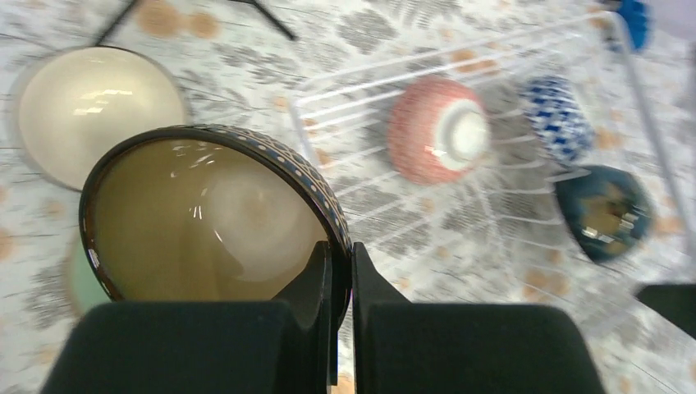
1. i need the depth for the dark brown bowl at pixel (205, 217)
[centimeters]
That's 17.4 cm.
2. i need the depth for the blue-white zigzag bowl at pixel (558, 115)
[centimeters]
That's 36.8 cm.
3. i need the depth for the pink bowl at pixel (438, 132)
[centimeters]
That's 32.9 cm.
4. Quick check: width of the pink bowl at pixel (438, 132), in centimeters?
About 9.8 cm across.
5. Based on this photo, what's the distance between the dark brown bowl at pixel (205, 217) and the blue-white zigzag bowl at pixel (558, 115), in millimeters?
It's about 363 mm.
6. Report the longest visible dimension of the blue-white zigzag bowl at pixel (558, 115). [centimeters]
around 10.4 cm
